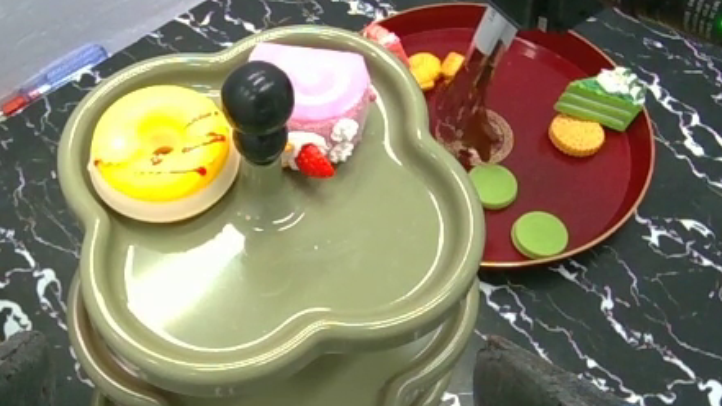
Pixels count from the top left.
If the yellow donut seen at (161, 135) were slid left in the camera's view with the gripper held still, would the two get closer?
Answer:
no
Does a rightward nudge carry the yellow donut away from the centre or toward the centre of the image?
Answer:
toward the centre
